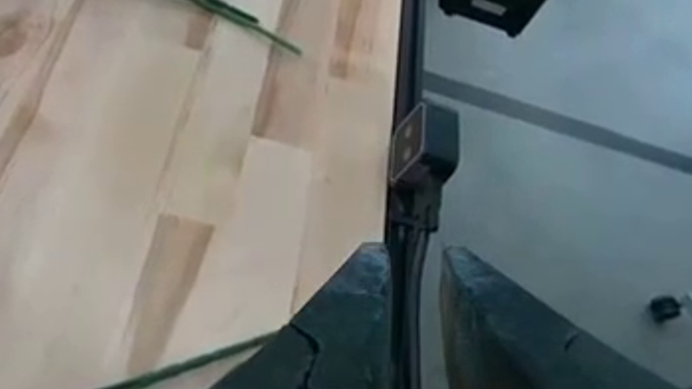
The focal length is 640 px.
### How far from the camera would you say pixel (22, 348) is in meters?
From the lens, pixel (22, 348) is about 0.308 metres away.

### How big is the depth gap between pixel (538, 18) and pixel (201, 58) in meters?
With pixel (201, 58) set to zero depth, pixel (538, 18) sits at 1.654 metres.

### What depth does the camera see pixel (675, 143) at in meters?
The range from the camera to pixel (675, 143) is 1.963 metres.

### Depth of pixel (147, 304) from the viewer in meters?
In this image, the depth of pixel (147, 304) is roughly 0.337 metres.

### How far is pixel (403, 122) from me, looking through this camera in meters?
The estimated depth of pixel (403, 122) from the camera is 0.428 metres.

